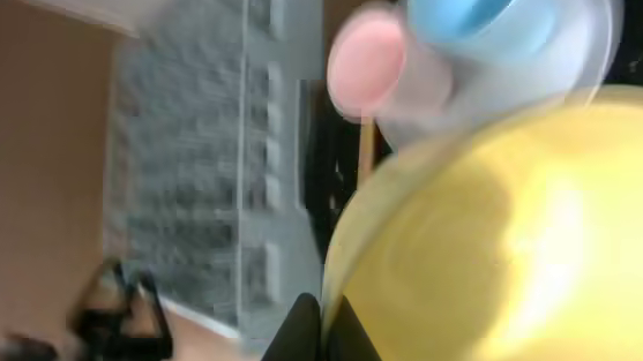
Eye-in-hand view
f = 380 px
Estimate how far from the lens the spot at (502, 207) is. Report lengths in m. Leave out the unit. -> 0.126
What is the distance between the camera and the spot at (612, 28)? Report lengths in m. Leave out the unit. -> 0.250
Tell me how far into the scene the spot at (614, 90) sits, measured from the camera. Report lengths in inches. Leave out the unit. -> 9.7
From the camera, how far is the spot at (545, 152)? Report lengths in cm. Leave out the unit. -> 11.8
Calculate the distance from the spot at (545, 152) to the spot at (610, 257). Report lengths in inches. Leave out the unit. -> 1.7
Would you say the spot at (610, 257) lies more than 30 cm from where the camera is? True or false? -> false
